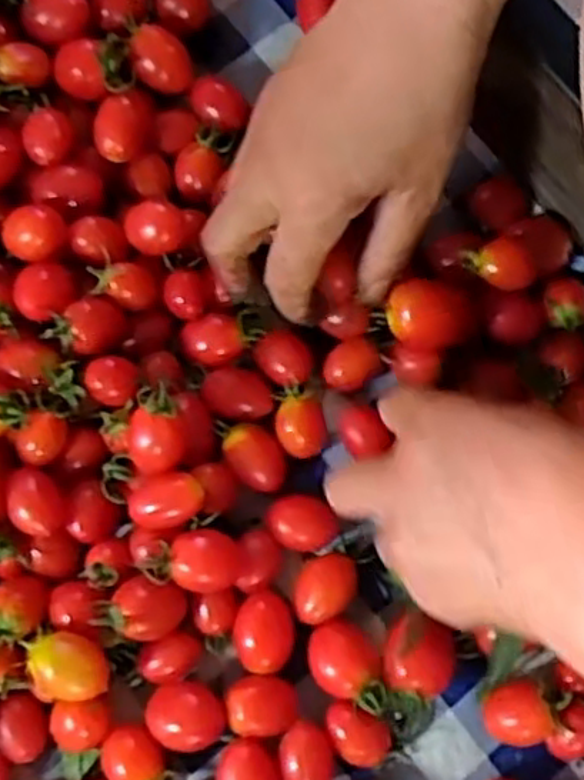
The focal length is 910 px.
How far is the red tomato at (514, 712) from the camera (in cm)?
37.0
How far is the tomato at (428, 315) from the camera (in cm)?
38.3
